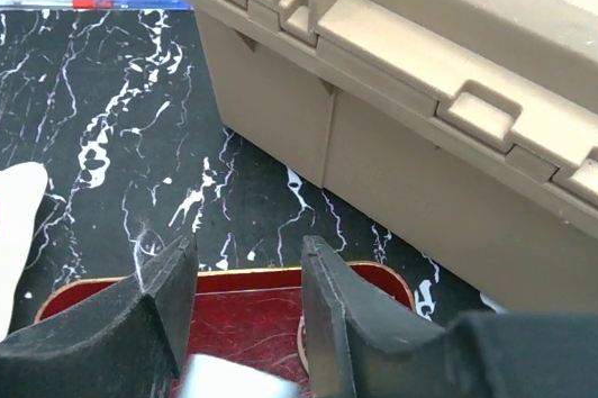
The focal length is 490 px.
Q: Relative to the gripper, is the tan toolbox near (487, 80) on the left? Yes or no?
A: No
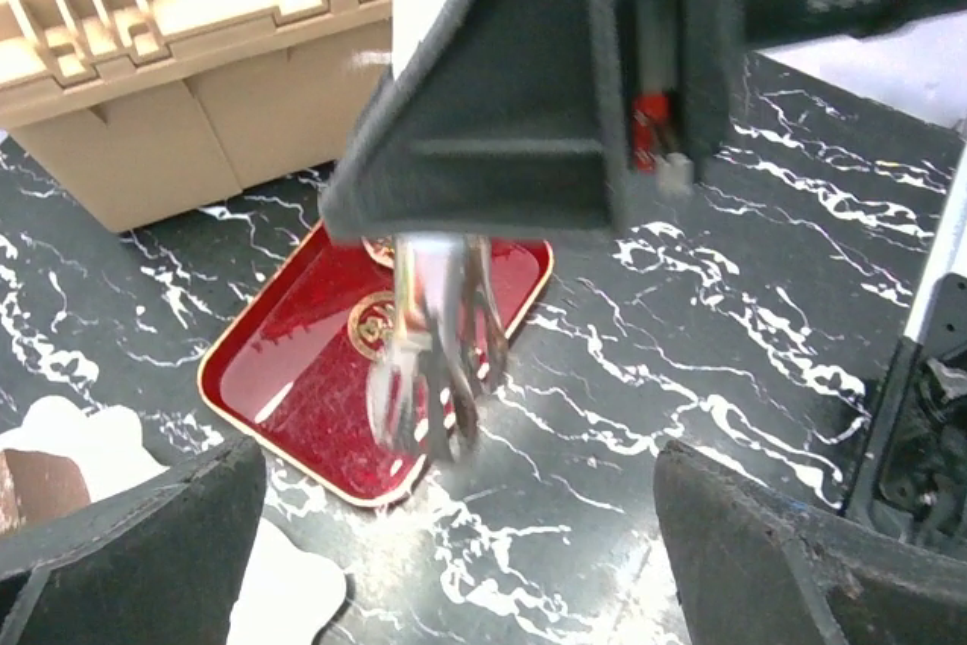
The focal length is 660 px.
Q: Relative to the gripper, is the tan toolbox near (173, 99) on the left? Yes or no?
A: Yes
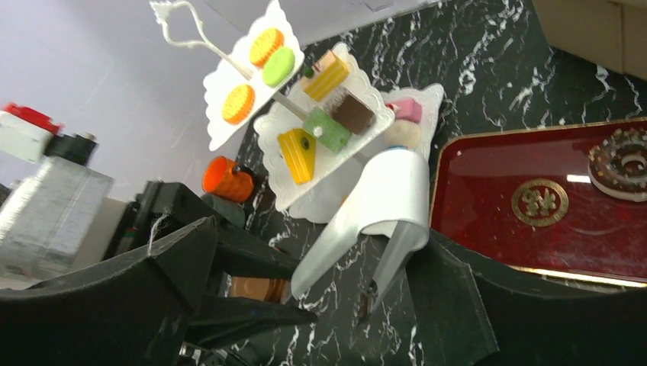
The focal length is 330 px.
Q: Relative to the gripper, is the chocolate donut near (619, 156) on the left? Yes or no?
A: No
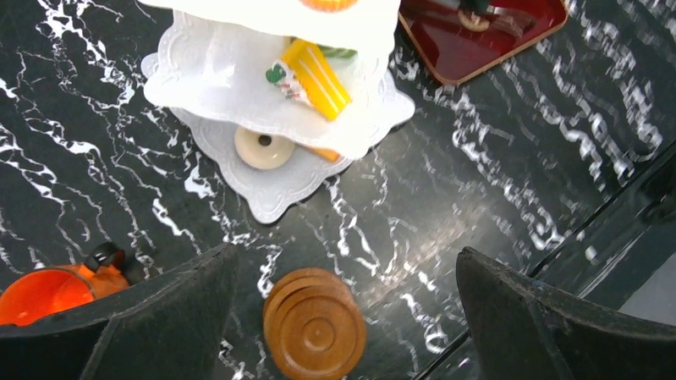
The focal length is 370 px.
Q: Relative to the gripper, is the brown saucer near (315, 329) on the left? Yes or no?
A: Yes
